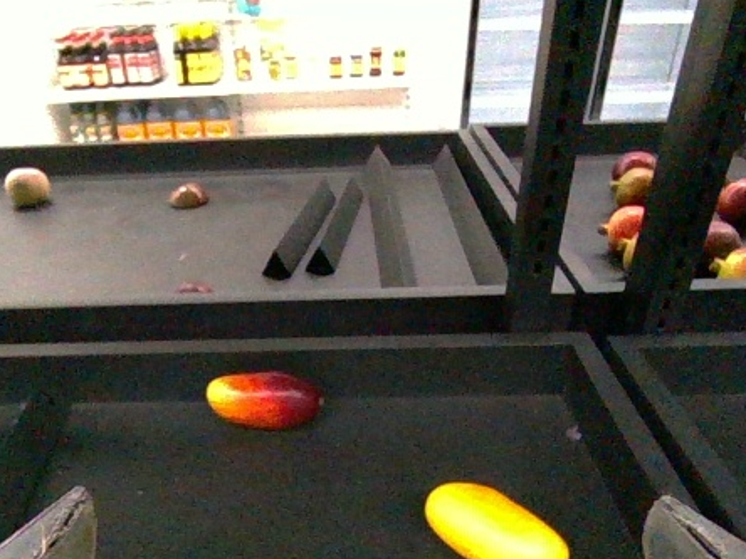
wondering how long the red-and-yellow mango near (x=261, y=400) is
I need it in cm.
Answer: Somewhere around 13.0 cm.
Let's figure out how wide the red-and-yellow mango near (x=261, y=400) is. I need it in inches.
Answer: Around 2.6 in across.
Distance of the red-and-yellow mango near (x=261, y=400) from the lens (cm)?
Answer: It's roughly 74.4 cm from the lens.
